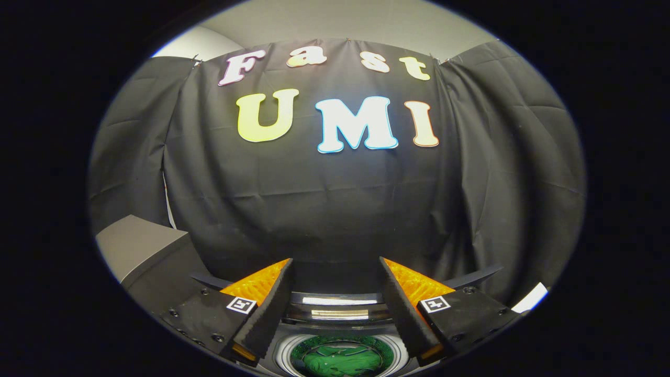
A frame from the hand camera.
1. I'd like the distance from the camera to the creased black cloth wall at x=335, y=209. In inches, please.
30.7 inches.
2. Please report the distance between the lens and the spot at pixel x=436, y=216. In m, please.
The depth is 0.824 metres.
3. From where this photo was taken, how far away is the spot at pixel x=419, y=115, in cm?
The depth is 73.2 centimetres.
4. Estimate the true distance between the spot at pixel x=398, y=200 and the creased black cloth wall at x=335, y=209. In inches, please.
It's about 11.9 inches.
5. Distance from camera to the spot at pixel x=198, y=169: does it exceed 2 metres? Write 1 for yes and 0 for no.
0
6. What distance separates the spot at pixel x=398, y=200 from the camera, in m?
About 0.789 metres from the camera.
